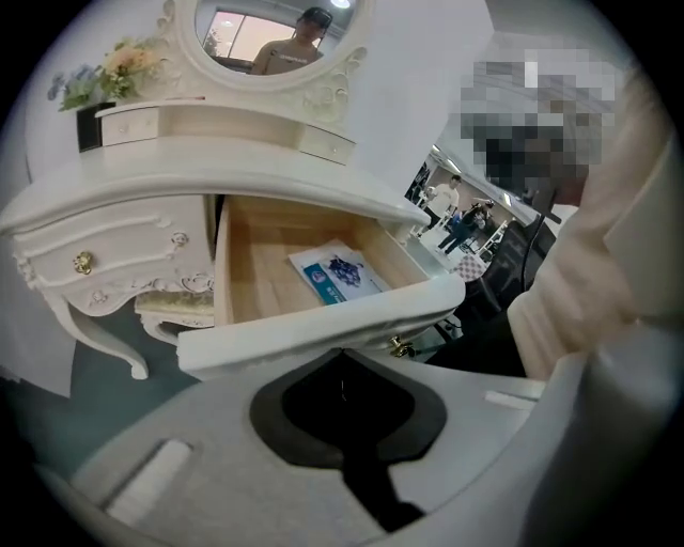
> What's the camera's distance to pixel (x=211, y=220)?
Approx. 19.0 cm.
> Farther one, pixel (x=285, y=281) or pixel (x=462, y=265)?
Pixel (x=462, y=265).
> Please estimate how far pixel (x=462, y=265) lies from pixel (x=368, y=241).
Approx. 287.5 cm.
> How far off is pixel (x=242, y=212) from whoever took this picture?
Approx. 26.0 cm.
